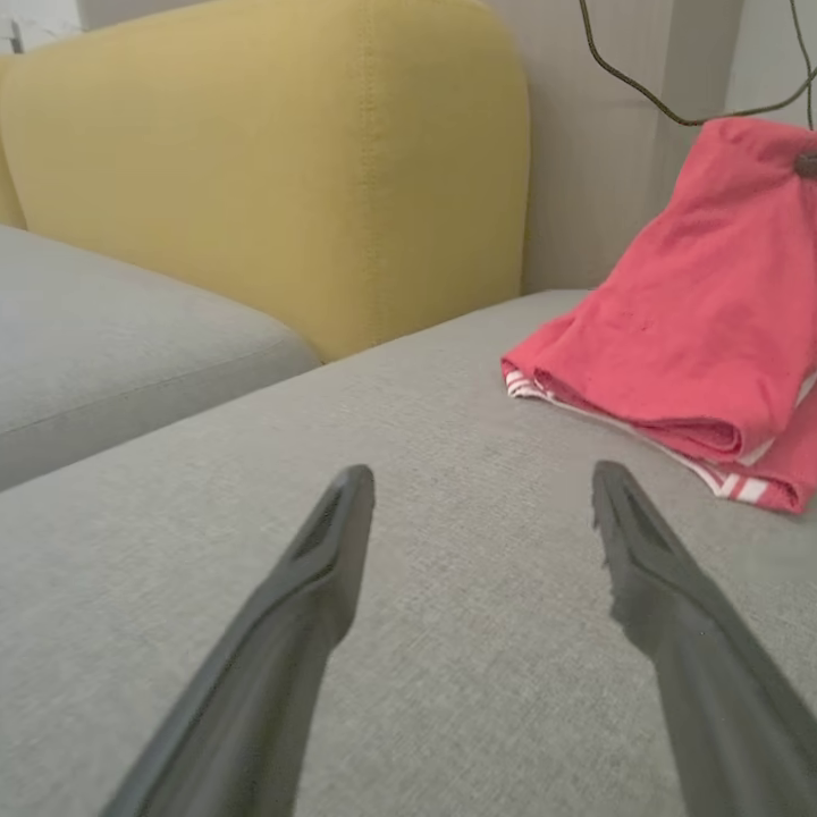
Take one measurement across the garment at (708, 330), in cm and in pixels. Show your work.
Physical size ≈ 19.2 cm
Edge pixels: (655, 442), (806, 129)
Size in the image = √((806 − 655)² + (442 − 129)²) = 348 px
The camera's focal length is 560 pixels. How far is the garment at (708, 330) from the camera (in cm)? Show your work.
Distance = focal length × physical size ÷ size in the image = 560 × 19.2 ÷ 348 = 30.9 cm
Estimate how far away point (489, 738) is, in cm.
15.1
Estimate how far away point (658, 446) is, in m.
0.295
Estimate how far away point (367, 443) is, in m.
0.286
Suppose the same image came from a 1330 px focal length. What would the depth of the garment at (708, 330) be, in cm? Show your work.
Distance = focal length × physical size ÷ size in the image = 1330 × 19.2 ÷ 348 = 73.4 cm
